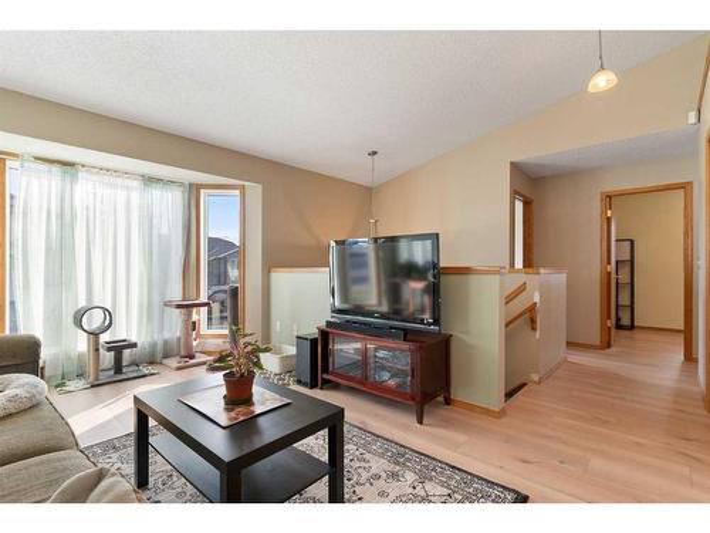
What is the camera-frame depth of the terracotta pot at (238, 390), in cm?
174.7
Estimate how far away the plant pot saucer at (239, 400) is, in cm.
174.7
